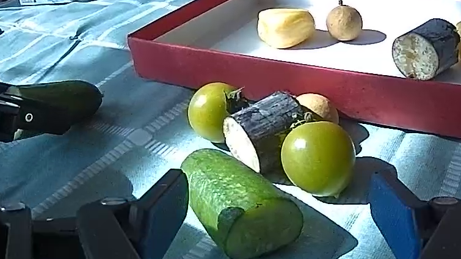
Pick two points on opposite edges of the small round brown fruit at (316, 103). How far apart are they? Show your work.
Actual size: about 2.2 cm
Edges: (303, 94), (337, 117)
Size in pixels = sqrt((337 - 303)^2 + (117 - 94)^2) = 41 px
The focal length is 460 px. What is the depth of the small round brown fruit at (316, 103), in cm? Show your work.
Distance from the camera = focal length * actual size / size in pixels = 460 * 2.2 / 41 = 24.7 cm
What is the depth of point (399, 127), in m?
0.246
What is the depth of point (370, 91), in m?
0.241
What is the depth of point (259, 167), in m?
0.217
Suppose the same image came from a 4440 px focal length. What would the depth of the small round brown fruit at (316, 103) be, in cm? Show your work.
Distance from the camera = focal length * actual size / size in pixels = 4440 * 2.2 / 41 = 238.2 cm
